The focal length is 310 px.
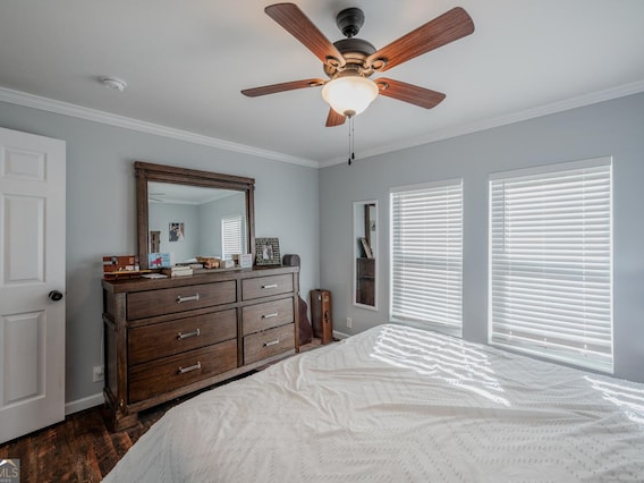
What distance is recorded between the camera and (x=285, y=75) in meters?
1.95

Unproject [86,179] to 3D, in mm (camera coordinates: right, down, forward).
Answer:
(-1913, -501, 2409)

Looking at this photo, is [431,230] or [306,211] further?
[306,211]

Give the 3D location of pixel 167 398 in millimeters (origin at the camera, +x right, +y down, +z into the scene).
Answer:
(-1202, 1215, 2321)

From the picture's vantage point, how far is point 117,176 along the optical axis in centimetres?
257

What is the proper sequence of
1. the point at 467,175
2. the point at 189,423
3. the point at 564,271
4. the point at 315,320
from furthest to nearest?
the point at 315,320 > the point at 467,175 > the point at 564,271 > the point at 189,423

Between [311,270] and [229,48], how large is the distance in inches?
115

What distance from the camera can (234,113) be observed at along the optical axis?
2545 mm

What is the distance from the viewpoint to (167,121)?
270 centimetres

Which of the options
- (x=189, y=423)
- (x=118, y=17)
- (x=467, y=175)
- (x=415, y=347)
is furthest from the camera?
(x=467, y=175)

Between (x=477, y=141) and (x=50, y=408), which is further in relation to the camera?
(x=477, y=141)

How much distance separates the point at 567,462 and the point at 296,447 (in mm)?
829

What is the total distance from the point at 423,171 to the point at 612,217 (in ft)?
4.97

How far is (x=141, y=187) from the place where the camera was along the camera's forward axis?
265 centimetres

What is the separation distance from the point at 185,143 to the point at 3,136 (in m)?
1.31

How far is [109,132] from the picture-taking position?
2.53 m

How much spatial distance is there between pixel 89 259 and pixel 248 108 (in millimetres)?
1782

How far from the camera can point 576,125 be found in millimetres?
2422

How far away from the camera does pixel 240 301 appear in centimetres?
280

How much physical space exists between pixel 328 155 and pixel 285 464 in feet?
11.5

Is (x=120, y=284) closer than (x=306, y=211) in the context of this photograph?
Yes

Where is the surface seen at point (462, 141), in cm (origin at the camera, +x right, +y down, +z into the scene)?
(133, -96, 298)

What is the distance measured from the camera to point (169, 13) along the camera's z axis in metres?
1.41
